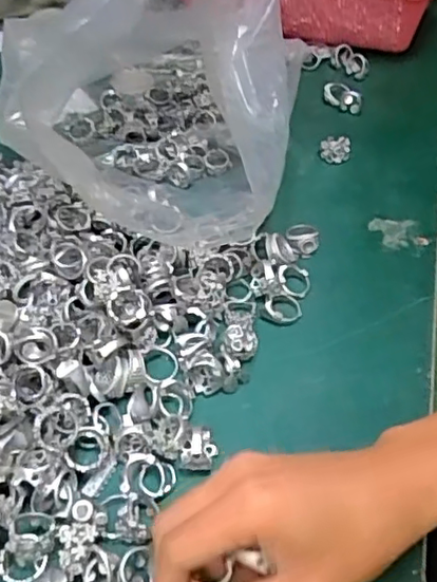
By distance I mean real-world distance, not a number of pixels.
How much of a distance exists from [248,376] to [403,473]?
0.463 feet

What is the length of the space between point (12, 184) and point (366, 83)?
0.364 meters

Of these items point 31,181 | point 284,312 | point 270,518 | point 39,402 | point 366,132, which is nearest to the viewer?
point 270,518

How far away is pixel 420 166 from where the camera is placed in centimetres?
54.5

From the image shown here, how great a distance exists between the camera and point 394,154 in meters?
0.561

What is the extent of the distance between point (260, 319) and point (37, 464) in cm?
16.4

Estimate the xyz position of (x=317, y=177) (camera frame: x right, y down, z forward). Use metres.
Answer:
(0.081, -0.093, 0.529)

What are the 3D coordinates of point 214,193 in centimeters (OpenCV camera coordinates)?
(-0.3, -7.8, 52.4)

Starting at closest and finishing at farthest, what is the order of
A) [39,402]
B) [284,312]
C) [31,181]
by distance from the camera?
[39,402] → [284,312] → [31,181]

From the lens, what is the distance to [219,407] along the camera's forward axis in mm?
396

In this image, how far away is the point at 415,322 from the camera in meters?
0.432

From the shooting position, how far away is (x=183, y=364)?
1.361ft

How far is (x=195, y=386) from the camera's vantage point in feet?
1.326

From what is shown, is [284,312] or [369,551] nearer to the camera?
[369,551]

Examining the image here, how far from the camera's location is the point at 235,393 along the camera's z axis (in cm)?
40.2

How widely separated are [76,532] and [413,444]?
0.552 ft

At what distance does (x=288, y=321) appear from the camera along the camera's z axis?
437 mm

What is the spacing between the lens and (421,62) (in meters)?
0.662

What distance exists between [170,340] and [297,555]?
193mm

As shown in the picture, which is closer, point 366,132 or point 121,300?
point 121,300

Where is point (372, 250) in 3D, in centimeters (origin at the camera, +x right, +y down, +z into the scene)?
(11.5, -3.0, 48.2)

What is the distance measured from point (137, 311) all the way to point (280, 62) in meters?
0.205
